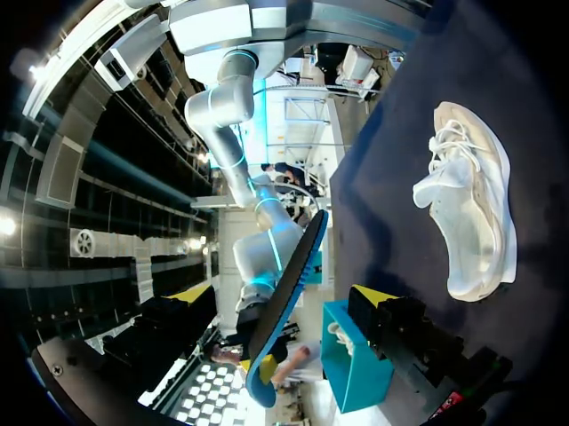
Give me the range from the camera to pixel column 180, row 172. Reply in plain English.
Roughly 5.10 metres.
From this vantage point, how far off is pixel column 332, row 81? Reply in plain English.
I'd say 2.00 metres.
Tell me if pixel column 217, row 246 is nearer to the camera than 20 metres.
yes
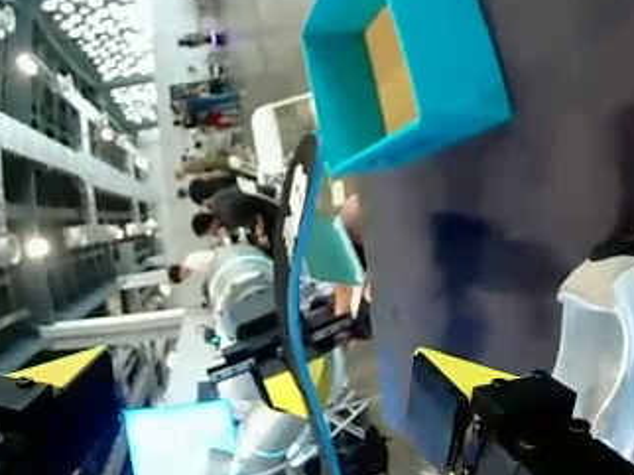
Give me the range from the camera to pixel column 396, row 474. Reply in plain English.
Roughly 3.06 metres.
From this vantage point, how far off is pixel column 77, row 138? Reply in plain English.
I'd say 6.79 metres.
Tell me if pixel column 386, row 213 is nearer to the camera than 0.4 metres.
no
